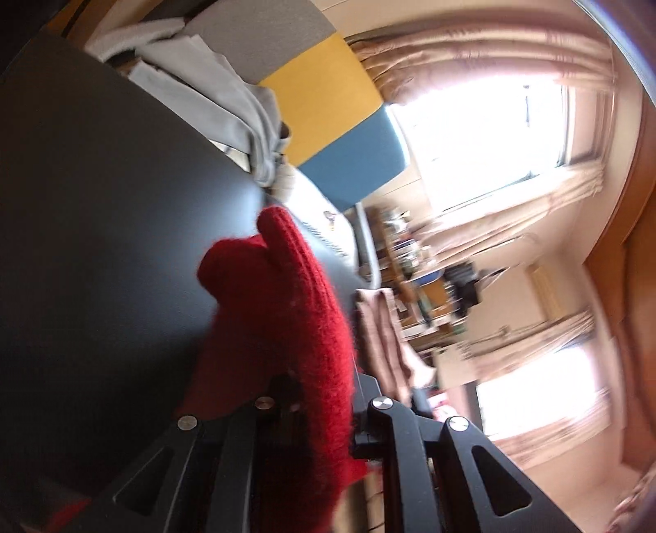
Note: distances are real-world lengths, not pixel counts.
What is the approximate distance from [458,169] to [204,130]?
160.9 centimetres

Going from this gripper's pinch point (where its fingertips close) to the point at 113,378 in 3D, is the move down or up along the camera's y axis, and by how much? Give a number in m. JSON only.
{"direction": "down", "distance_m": 0.042}

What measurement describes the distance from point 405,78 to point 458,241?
1239 millimetres

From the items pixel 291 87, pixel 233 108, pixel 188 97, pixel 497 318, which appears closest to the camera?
pixel 188 97

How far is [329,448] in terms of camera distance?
65 millimetres

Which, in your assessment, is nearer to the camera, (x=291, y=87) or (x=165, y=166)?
(x=165, y=166)

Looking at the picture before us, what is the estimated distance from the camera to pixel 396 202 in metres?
1.596

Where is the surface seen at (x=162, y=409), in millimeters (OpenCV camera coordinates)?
(-147, 113, 177)

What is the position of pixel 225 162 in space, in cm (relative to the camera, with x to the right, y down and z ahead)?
(-17.1, -21.7, 38.4)

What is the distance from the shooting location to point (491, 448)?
4.9 centimetres

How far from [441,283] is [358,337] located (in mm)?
2003

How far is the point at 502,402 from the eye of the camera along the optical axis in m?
2.212

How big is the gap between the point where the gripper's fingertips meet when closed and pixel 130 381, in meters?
0.176

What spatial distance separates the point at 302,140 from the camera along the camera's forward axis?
34.01 inches

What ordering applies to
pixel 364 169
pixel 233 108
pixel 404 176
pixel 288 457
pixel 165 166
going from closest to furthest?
pixel 288 457 → pixel 165 166 → pixel 233 108 → pixel 364 169 → pixel 404 176

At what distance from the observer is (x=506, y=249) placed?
84.49 inches

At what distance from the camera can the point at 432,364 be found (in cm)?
276.2

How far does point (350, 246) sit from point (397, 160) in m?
0.486

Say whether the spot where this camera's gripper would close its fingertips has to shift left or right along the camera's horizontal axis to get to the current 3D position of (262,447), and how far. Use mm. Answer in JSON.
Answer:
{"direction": "left", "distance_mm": 18}

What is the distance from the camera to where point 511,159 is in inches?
52.14

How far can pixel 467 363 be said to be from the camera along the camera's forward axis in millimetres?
2574

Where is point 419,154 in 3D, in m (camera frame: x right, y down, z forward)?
(0.586, -0.800, 1.309)

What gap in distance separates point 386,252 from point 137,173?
4.613ft

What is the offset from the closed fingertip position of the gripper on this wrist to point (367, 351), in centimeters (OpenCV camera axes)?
(11.1, 12.3, 46.8)

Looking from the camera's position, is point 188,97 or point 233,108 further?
point 233,108

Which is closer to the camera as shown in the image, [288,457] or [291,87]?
[288,457]

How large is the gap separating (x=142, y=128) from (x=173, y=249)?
0.646ft
